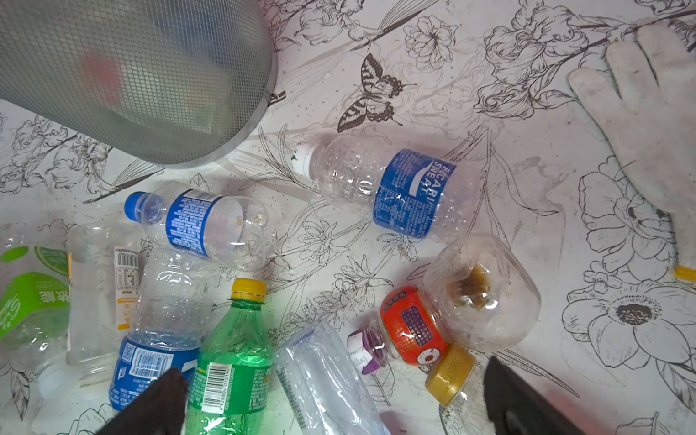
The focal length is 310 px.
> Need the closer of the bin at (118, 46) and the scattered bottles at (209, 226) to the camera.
The bin is closer to the camera.
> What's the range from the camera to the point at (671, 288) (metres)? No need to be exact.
0.25 m, roughly.
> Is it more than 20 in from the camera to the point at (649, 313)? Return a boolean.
False
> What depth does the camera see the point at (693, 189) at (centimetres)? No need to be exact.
Approximately 26 cm.
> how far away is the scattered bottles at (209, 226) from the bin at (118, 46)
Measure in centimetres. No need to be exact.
I'd say 13 cm.
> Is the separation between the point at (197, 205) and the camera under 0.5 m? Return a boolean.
True
